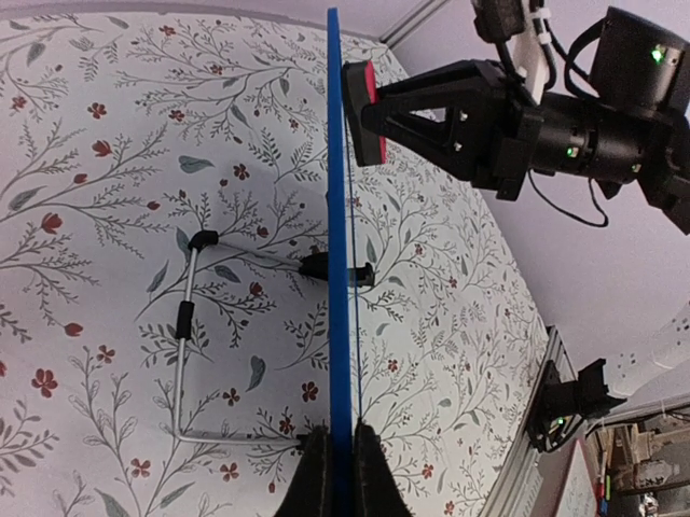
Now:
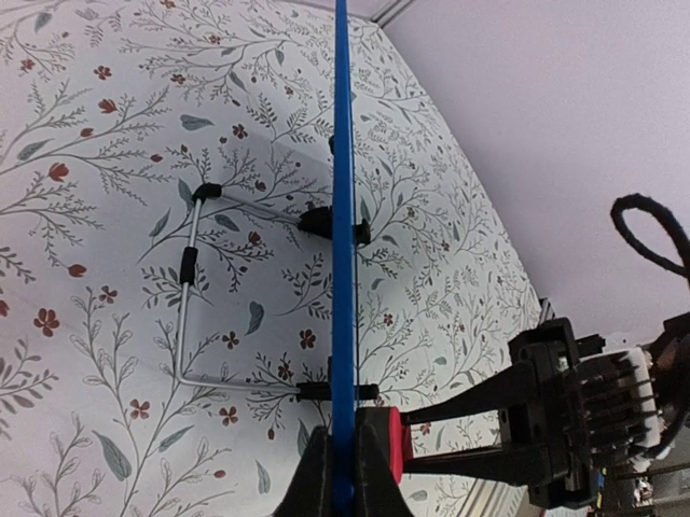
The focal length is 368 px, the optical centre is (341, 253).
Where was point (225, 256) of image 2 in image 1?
[226, 310]
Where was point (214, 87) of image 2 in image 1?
[214, 123]
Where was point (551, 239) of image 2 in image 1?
[560, 268]
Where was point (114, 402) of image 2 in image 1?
[115, 461]
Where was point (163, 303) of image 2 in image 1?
[162, 361]
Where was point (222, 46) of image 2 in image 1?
[224, 77]
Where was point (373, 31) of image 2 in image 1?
[382, 53]
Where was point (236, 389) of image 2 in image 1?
[237, 445]
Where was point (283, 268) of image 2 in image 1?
[285, 320]
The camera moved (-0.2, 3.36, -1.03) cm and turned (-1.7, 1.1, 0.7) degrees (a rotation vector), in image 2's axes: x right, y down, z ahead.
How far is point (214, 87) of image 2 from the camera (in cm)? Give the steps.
Match in image 1: (214, 123)
Lens distortion: too large to triangulate
Depth by eye ~ 32.3 cm
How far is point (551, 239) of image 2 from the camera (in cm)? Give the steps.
Match in image 1: (560, 268)
Lens distortion: too large to triangulate
Depth by eye ~ 68.0 cm
